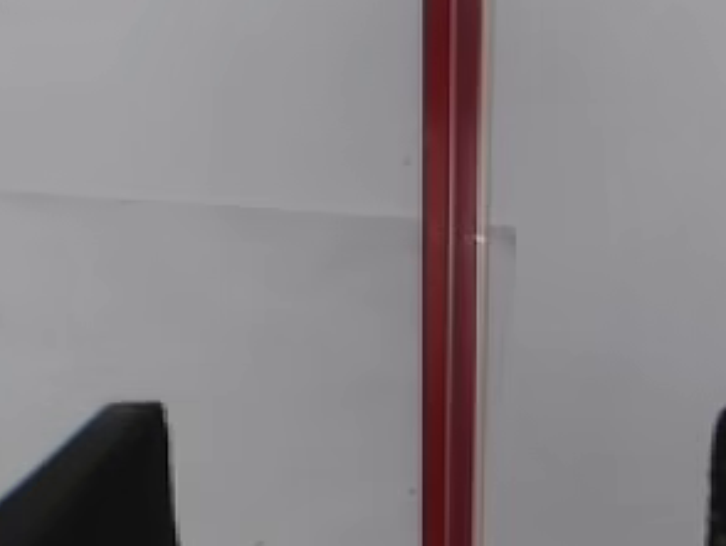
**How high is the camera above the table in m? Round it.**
0.21 m

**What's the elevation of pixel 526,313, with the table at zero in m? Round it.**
0.00 m

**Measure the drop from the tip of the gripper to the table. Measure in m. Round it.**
0.11 m

